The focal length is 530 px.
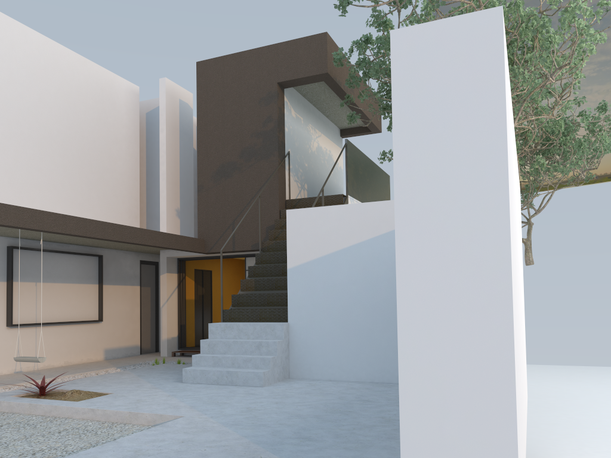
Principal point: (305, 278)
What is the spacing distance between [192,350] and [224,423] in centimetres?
659

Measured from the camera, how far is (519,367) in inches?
112

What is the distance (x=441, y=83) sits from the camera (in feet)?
7.61

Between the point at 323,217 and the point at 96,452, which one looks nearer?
the point at 96,452

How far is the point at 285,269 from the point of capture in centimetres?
807

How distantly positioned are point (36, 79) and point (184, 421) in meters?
7.42

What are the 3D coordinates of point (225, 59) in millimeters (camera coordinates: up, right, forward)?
(4188, -1519, 10049)

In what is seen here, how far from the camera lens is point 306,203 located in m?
9.57

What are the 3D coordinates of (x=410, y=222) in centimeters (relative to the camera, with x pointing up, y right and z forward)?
(25, 47, 235)

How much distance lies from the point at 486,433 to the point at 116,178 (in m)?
10.1

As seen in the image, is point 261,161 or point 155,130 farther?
point 155,130

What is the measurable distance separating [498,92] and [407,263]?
815 mm

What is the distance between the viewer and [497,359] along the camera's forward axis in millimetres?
2190

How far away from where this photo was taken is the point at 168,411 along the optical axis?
16.2 ft

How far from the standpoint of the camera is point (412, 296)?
234 centimetres

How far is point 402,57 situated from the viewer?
2.39 m

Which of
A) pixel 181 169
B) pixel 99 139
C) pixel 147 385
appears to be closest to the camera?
pixel 147 385

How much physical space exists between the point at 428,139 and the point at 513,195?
824mm

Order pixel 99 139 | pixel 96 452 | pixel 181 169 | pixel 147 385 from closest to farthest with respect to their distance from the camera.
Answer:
1. pixel 96 452
2. pixel 147 385
3. pixel 99 139
4. pixel 181 169

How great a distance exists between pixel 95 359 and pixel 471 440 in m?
9.17

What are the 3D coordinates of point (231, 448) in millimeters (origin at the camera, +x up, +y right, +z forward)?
(-1176, -515, 3654)

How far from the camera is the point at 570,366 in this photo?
13.4 meters

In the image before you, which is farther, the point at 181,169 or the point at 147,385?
the point at 181,169
